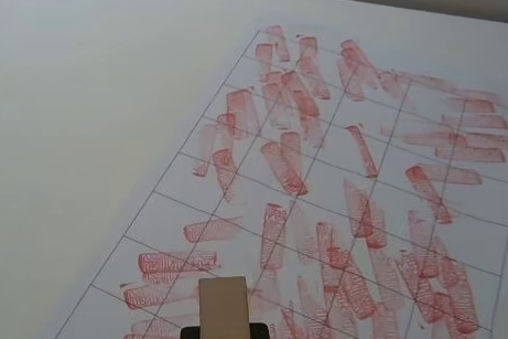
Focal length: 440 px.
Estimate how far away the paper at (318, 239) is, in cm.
23.3
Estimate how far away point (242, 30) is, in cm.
32.0
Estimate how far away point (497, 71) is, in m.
0.304
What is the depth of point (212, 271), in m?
0.225
